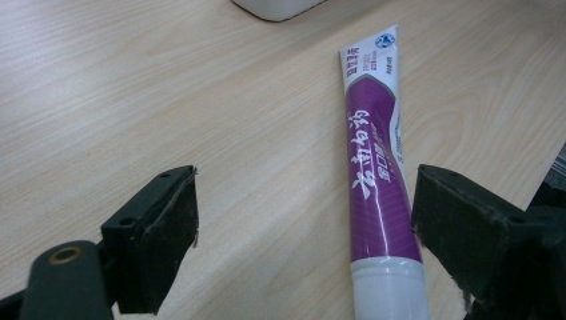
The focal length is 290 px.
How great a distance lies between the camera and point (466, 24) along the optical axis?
0.280 metres

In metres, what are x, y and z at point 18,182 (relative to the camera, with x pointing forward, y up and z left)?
(0.141, -0.011, 0.130)

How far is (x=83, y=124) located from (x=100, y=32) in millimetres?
92

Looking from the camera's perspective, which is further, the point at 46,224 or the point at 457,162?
the point at 457,162

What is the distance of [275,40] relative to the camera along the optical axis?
0.230m

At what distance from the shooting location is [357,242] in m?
0.121

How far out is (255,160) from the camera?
0.532 feet

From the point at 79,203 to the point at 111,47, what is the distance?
0.408 ft

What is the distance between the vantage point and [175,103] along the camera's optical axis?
18.1 centimetres

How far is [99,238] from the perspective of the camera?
13.0 cm

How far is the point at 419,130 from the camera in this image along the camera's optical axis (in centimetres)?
18.8

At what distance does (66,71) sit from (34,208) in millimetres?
100

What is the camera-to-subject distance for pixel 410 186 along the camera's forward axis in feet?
0.528

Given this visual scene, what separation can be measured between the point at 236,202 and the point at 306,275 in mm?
49

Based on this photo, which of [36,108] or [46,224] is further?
[36,108]

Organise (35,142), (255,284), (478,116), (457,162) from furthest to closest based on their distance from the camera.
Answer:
1. (478,116)
2. (457,162)
3. (35,142)
4. (255,284)

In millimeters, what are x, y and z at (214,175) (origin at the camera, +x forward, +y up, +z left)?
(154, -9, 36)
